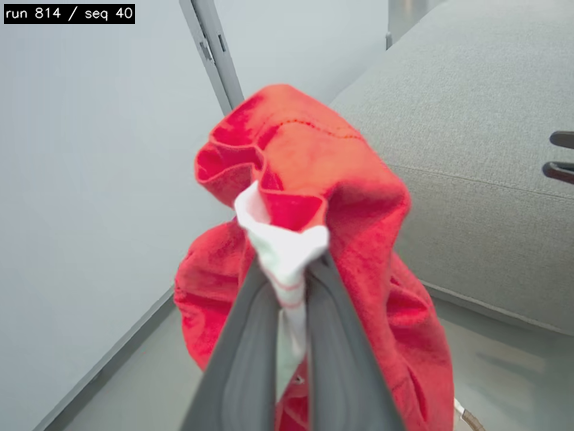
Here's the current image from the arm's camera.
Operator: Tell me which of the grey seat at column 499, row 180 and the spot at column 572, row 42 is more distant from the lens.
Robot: spot at column 572, row 42
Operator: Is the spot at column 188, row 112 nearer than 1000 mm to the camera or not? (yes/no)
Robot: Yes
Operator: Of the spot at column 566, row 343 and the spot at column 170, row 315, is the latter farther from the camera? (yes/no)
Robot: Yes
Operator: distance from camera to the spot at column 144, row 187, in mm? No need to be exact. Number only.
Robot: 571
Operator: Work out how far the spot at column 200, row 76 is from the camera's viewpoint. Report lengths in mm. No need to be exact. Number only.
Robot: 608
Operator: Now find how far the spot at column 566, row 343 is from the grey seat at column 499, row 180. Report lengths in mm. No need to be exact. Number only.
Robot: 371
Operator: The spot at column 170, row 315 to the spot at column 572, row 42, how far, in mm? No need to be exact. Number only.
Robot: 1040
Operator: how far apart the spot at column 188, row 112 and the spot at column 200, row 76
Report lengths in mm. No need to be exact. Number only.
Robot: 81
